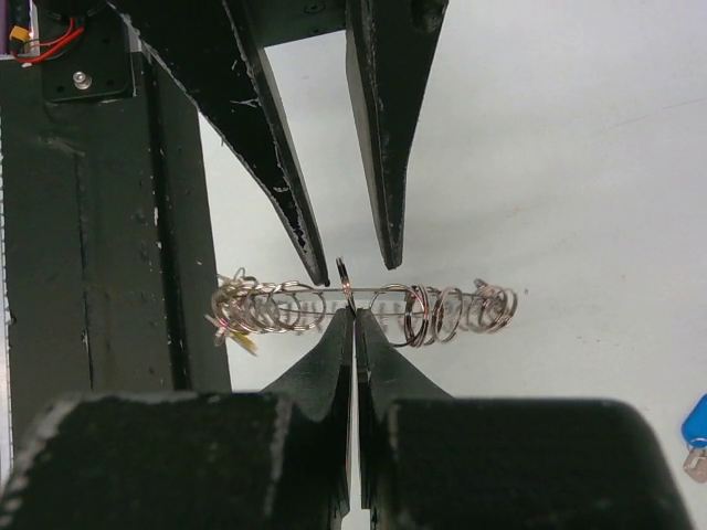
closer to camera: the spot at pixel (508, 74) or the spot at pixel (390, 192)? the spot at pixel (390, 192)
Depth estimate for the spot at pixel (552, 334), please. 0.357 metres
Which one is more distant from the lens: the spot at pixel (408, 126) or the spot at pixel (527, 129)? the spot at pixel (527, 129)
